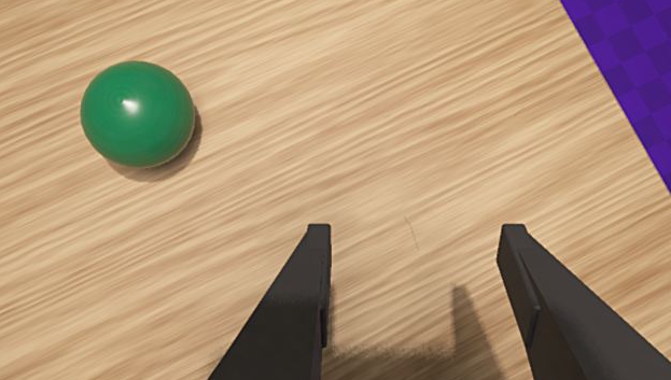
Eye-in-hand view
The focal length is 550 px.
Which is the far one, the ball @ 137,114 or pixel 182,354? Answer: pixel 182,354
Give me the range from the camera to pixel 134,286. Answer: 0.217 m
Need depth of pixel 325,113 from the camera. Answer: 0.227 m
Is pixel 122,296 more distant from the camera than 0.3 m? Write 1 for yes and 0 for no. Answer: 0
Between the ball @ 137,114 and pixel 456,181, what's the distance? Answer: 0.125 m
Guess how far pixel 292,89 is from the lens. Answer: 0.228 m
